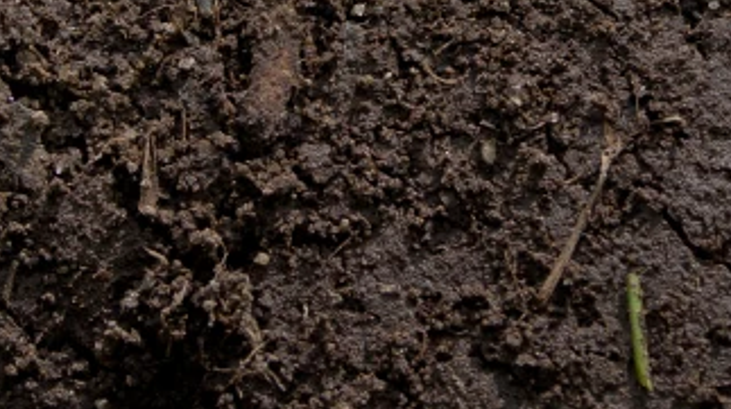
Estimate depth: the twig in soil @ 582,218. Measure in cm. Close to 18.3 cm.
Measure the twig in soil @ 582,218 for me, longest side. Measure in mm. Roughly 20 mm at its longest.
